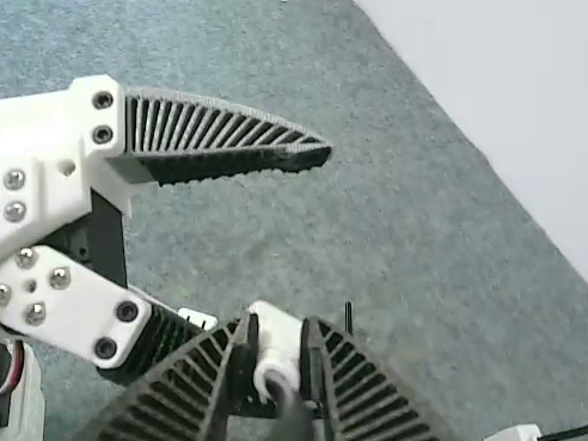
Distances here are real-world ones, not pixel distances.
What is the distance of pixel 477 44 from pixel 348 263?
0.287 metres

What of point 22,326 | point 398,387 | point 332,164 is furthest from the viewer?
point 332,164

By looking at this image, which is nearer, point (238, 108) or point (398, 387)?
point (398, 387)

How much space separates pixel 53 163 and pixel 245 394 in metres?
0.078

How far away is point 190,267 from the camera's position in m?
0.437

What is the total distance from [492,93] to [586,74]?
0.104 metres

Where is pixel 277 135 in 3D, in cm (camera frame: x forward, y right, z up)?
(15.8, -0.5, 2.5)

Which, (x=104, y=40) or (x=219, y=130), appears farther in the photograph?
(x=104, y=40)

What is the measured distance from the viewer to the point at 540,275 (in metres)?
0.521

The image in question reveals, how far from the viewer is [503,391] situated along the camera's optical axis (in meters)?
0.438

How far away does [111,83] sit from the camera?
5.99 inches

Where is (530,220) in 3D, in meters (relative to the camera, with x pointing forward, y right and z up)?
(0.561, 0.249, 0.000)

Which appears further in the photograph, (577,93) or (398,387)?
(577,93)

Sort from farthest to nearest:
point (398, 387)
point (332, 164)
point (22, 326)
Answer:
1. point (332, 164)
2. point (22, 326)
3. point (398, 387)

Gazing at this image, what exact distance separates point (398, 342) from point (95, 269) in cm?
33.6

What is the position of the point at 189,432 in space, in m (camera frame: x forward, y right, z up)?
(0.088, -0.017, -0.035)

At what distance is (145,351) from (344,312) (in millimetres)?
318

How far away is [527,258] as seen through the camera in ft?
1.737

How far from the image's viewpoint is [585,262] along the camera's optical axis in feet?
1.732

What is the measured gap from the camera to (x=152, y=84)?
0.544m

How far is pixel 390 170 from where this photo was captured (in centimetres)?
55.4

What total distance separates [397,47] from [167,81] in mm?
294

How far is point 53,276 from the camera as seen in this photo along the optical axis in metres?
0.139
